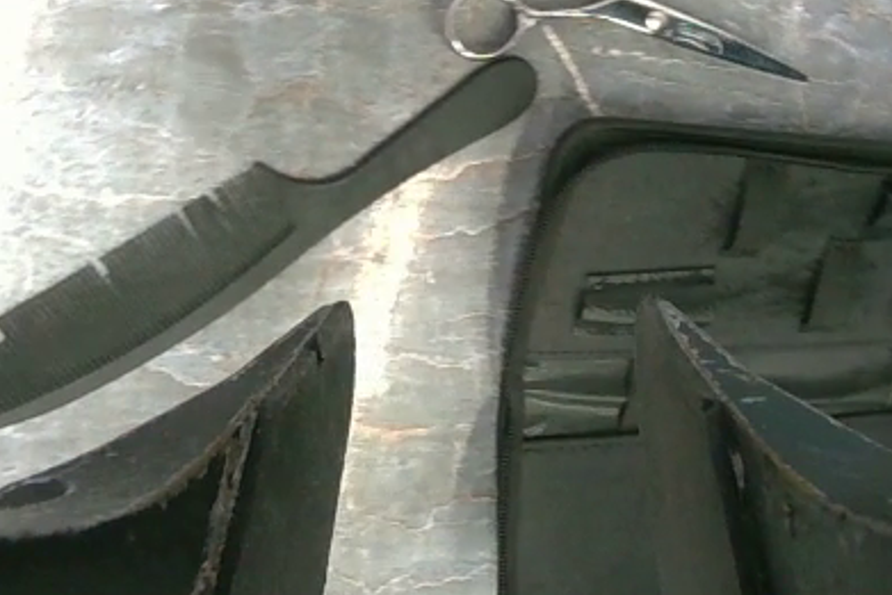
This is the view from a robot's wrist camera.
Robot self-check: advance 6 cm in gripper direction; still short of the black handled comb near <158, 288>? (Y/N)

Y

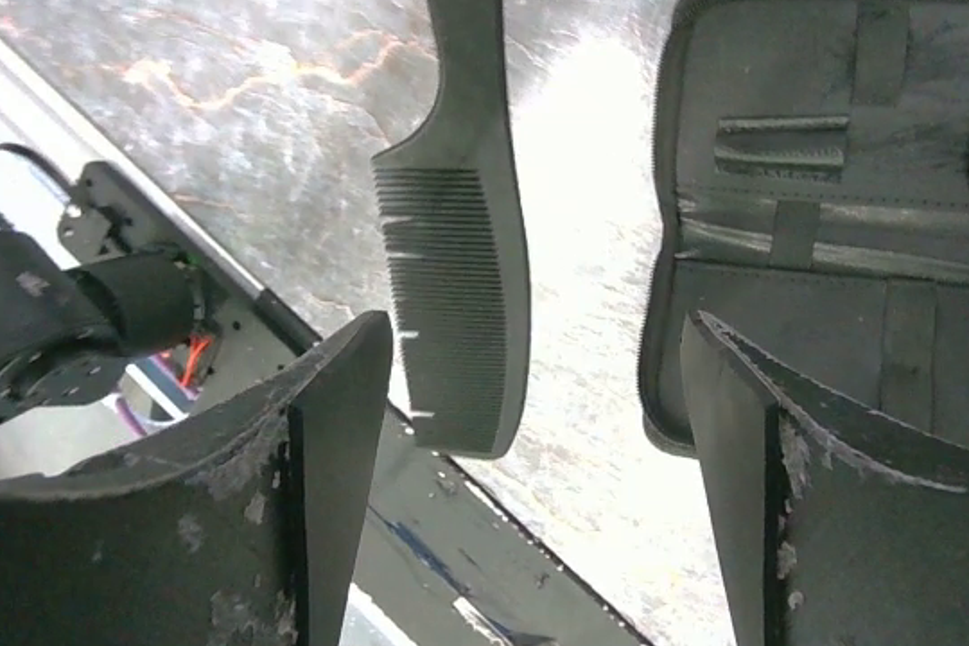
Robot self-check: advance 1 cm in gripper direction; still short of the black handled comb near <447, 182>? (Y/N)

Y

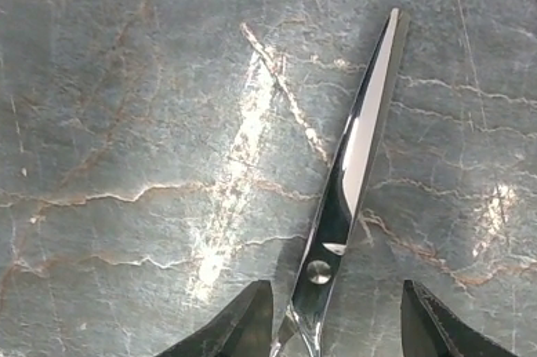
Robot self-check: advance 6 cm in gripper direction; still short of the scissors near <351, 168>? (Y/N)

N

